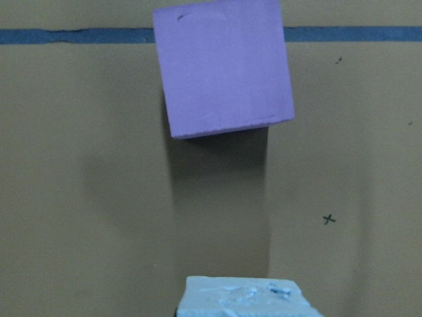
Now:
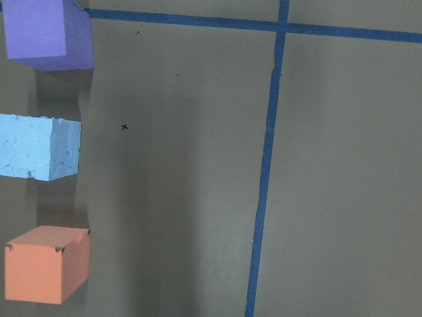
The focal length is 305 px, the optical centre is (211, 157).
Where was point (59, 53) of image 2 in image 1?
[279, 116]
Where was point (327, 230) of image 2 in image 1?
out of view
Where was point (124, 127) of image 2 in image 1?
[328, 219]
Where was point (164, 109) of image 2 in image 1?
[393, 182]
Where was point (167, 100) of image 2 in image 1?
[396, 167]
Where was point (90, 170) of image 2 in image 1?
hidden
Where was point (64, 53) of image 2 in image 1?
[292, 116]
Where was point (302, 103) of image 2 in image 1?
out of view
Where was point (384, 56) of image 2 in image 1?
out of view
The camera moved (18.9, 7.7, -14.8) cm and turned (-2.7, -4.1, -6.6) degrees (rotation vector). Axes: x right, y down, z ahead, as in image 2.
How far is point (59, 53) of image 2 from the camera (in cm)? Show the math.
In image 1: (279, 116)
Lens distortion: small
With the camera's turn undone = (279, 116) rotated by (2.7, 4.1, 6.6) degrees = (308, 110)
Parallax in x = 308 - 59 = 249 px
Pixels from centre = 308 - 211 = 97 px
Depth = (focal length · move right - pixels from centre · move ahead) / parallax = (305 · 18.9 - 97 · (-14.8)) / 249 = (5764.5 - (-1435.6)) / 249 = 7200.1 / 249 = 28.9 cm
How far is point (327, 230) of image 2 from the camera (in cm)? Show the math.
In image 1: out of view, so can't triangulate
Estimated depth ≈ 34.8 cm
